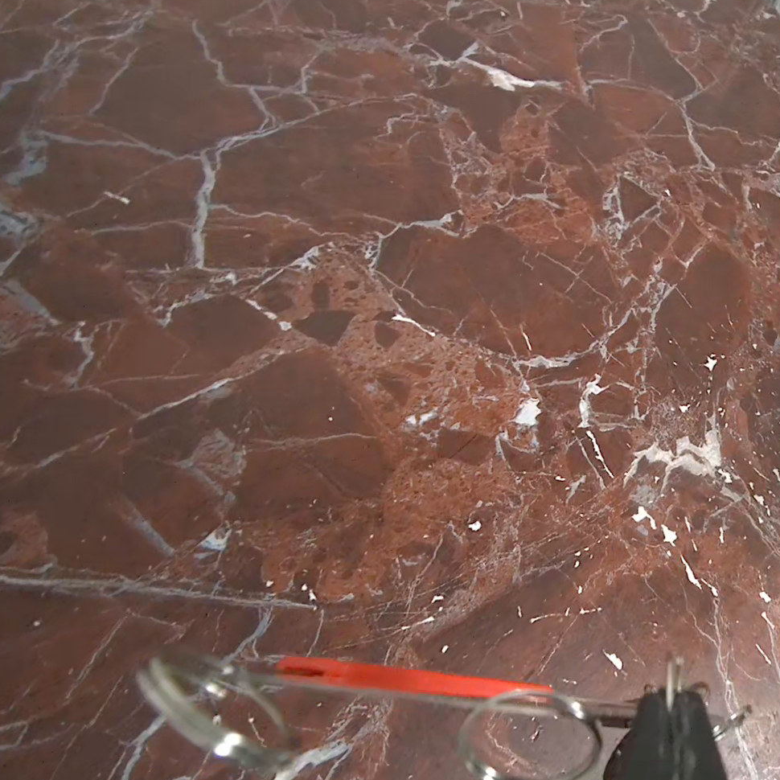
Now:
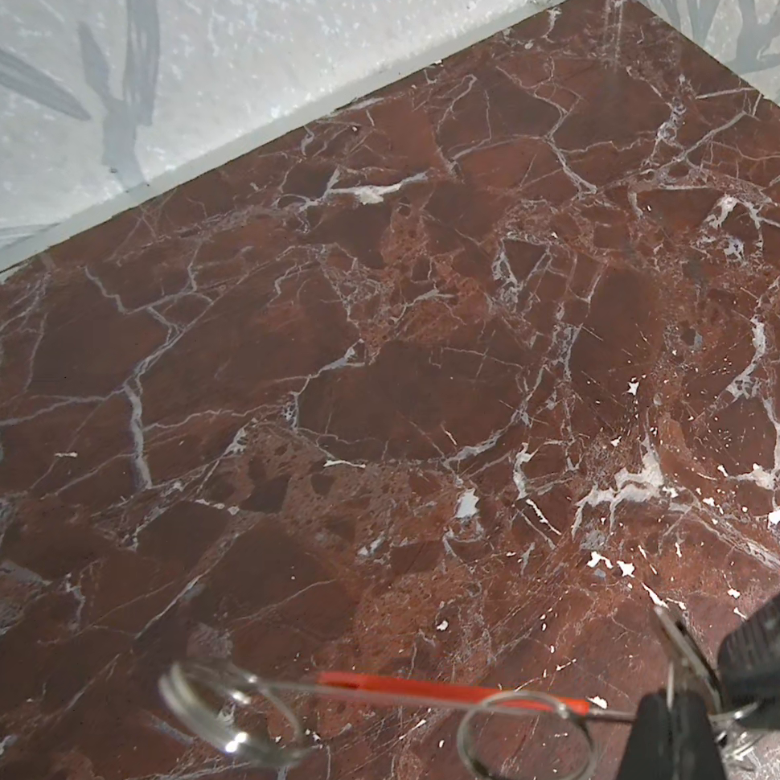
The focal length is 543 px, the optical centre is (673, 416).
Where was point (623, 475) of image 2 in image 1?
[684, 443]
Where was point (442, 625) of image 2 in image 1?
[475, 525]
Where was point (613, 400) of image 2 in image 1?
[690, 367]
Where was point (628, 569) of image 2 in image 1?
[670, 536]
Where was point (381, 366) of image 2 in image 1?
[474, 244]
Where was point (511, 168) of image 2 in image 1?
[641, 115]
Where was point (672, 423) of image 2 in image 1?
[740, 411]
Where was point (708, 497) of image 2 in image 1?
[758, 494]
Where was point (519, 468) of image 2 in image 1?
[587, 397]
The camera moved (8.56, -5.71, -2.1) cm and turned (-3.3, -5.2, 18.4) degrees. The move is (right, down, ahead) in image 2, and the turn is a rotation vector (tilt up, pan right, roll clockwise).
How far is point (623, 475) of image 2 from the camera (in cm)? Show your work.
Same point in image 1: (684, 443)
Lens distortion: small
Corrected for the turn = (684, 443) rotated by (3.3, 5.2, -18.4) degrees = (736, 400)
Disparity in x = 736 − 623 = 113 px
Pixels from centre = 736 − 673 = 63 px
Depth = (focal length × move right − pixels from centre × move ahead) ÷ disparity = (543 × 8.56 − 63 × (-2.1)) ÷ 113 = (4648.08 − (-132.3)) ÷ 113 = 4780.38 ÷ 113 = 42.3 cm
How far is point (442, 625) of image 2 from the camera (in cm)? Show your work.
Same point in image 1: (475, 525)
Lens distortion: small, but non-square pixels can throw off triangulation
Estimated depth ≈ 35.9 cm
